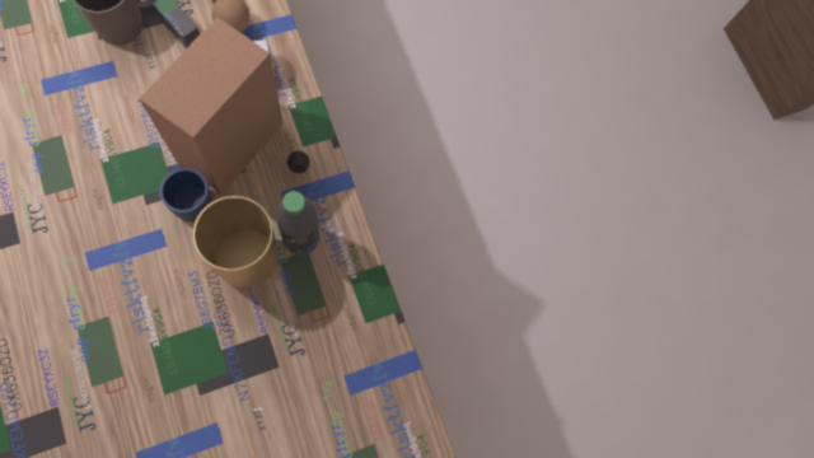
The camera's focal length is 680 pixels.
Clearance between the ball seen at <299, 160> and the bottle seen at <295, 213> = 77 mm
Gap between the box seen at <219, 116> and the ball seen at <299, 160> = 52 mm
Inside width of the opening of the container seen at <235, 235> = 107 mm
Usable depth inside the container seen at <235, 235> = 145 mm
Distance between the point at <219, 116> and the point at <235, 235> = 239 mm
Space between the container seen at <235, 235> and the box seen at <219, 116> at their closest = 65 mm
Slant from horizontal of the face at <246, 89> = 89 degrees
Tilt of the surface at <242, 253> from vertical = 90 degrees
